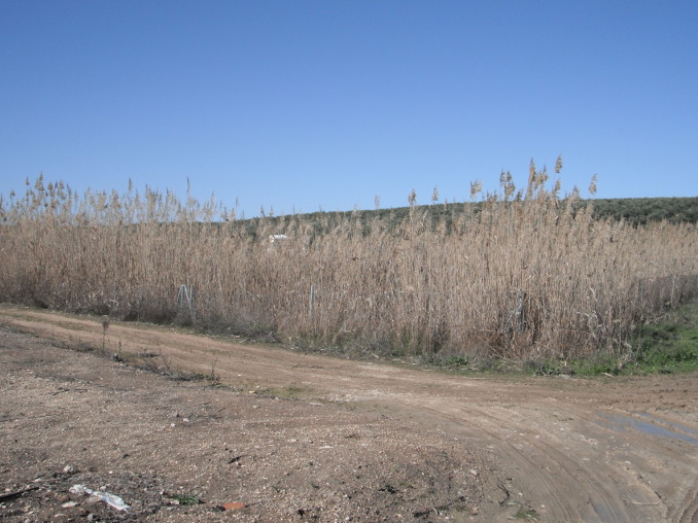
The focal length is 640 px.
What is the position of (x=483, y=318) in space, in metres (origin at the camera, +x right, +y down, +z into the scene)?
(2.28, 0.97, 10.97)

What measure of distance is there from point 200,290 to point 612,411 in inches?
379

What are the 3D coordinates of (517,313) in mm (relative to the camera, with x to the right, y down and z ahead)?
(2818, 873, 10822)

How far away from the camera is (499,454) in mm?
5781

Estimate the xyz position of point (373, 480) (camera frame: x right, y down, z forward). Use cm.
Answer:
(18, 164, 482)

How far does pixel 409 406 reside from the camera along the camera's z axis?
748cm

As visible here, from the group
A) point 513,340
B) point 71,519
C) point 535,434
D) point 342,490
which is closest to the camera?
point 71,519

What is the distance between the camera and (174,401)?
690 centimetres

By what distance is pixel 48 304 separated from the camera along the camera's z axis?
16050 millimetres

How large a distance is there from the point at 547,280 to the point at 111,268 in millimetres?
10449

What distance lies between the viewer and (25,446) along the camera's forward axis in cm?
510

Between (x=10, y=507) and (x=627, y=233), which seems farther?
(x=627, y=233)

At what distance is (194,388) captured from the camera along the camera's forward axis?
7.72 meters

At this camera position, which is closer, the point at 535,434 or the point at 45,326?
the point at 535,434

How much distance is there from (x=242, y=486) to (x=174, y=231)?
1272 centimetres

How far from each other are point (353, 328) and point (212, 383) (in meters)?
4.25

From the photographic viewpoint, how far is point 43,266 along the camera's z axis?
55.2 ft

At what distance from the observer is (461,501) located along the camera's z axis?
4.70 m

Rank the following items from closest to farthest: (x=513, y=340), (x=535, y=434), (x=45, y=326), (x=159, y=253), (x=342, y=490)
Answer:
(x=342, y=490) < (x=535, y=434) < (x=513, y=340) < (x=45, y=326) < (x=159, y=253)

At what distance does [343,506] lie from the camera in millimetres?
4337

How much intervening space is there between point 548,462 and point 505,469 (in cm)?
50

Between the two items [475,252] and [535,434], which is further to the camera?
[475,252]

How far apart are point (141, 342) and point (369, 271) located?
4.54m
